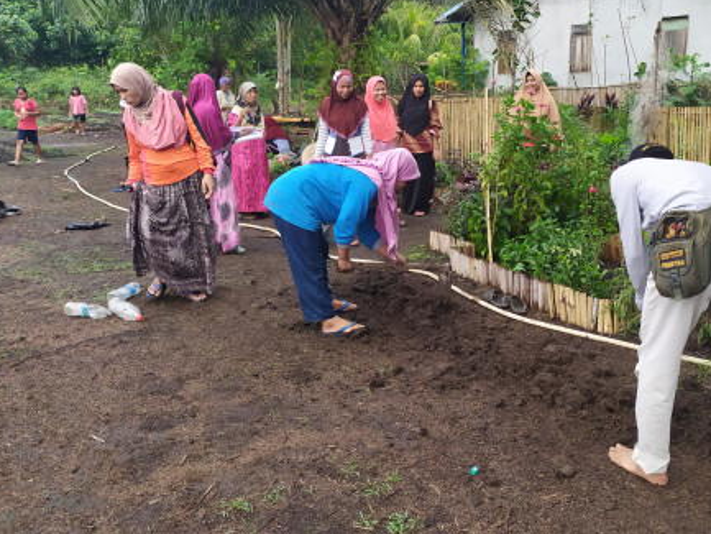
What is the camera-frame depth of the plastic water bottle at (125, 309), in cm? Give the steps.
Opposite edges: (106, 305), (143, 316)
Real size across the line of sight ≈ 26.3 cm
Apparent size = sqrt((143 - 106)^2 + (316 - 305)^2) = 39 px
Focal length ≈ 700 px
Distance = focal length * real size / apparent size = 700 * 26.3 / 39 = 472.1 cm
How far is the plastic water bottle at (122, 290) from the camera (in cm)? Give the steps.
Opposite edges: (107, 299), (141, 285)
Real size across the line of sight ≈ 27.7 cm
Apparent size = sqrt((141 - 107)^2 + (299 - 285)^2) = 37 px
Distance = focal length * real size / apparent size = 700 * 27.7 / 37 = 524.1 cm
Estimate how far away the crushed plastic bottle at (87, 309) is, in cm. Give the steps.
Opposite edges: (63, 308), (111, 313)
Real size across the line of sight ≈ 33.3 cm
Apparent size = sqrt((111 - 63)^2 + (313 - 308)^2) = 48 px
Distance = focal length * real size / apparent size = 700 * 33.3 / 48 = 485.6 cm
